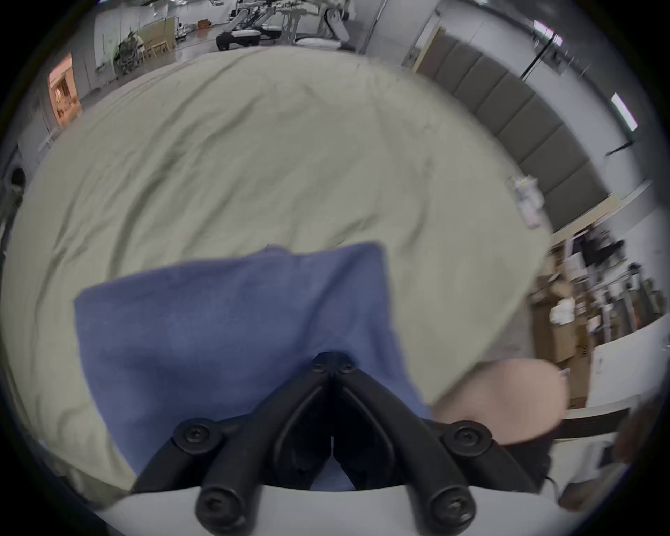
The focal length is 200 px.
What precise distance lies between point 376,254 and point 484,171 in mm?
464

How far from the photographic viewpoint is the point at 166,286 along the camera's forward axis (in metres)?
0.109

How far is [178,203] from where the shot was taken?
13.8 centimetres

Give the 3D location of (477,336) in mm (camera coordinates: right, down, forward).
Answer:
(164, 79, 182)

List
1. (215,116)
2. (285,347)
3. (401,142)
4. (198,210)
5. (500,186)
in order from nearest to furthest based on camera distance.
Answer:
(285,347) < (198,210) < (215,116) < (401,142) < (500,186)

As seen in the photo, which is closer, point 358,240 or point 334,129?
point 358,240

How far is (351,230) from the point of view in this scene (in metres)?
0.179

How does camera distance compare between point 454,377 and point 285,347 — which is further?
point 454,377

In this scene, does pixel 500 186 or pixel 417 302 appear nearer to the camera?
pixel 417 302

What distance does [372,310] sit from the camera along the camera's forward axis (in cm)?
14.3

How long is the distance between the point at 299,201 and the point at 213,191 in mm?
83

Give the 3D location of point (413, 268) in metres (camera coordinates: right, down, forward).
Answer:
(0.076, -0.001, 0.184)

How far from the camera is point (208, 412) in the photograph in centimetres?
8.9

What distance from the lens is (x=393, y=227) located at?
19.6cm

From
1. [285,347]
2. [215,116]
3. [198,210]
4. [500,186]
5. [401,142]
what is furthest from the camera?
[500,186]

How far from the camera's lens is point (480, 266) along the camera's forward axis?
0.227 metres

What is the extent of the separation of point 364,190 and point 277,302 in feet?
0.485

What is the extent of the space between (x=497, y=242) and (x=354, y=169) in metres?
0.278

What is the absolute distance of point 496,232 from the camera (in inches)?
11.18

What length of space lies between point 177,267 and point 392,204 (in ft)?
0.703

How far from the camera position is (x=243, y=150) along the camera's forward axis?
177mm

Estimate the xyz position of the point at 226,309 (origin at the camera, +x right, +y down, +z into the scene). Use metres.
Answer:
(-0.073, 0.027, 0.120)
